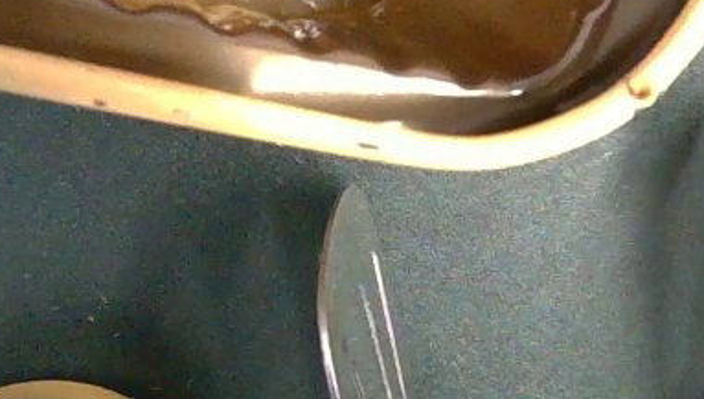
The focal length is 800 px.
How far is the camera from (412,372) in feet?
0.387

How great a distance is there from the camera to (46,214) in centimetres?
11.0

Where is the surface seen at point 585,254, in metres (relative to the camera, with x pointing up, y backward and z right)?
(-0.008, -0.115, 0.035)

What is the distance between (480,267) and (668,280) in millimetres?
30

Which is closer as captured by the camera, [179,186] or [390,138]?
[390,138]

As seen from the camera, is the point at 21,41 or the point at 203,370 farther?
the point at 203,370

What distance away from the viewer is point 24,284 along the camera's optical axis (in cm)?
11.2

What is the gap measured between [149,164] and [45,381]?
0.109ft

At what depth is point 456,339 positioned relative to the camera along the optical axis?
0.117 m

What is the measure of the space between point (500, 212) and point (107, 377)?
58 millimetres

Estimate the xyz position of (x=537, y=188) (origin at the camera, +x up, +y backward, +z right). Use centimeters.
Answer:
(0.2, -11.2, 2.7)

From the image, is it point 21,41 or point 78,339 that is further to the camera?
point 78,339

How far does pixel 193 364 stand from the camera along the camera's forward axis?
0.381ft

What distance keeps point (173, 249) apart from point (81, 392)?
0.076ft

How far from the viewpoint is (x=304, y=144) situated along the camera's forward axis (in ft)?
0.172

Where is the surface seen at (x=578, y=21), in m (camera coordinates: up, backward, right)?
(0.014, -0.059, 0.017)

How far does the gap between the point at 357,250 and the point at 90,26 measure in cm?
6.2

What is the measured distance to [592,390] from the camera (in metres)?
0.121

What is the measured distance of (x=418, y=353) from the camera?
117 mm

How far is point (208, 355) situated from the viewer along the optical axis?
116mm

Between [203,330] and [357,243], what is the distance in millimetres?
24
